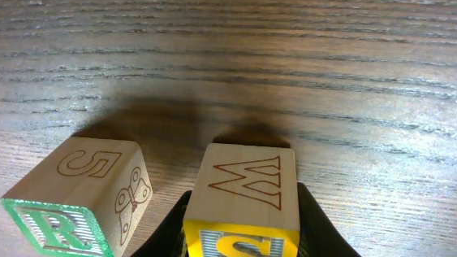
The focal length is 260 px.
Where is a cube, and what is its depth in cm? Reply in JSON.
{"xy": [76, 203], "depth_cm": 7.4}
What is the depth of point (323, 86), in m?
0.077
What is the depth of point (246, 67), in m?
0.078
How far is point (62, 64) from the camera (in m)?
0.086
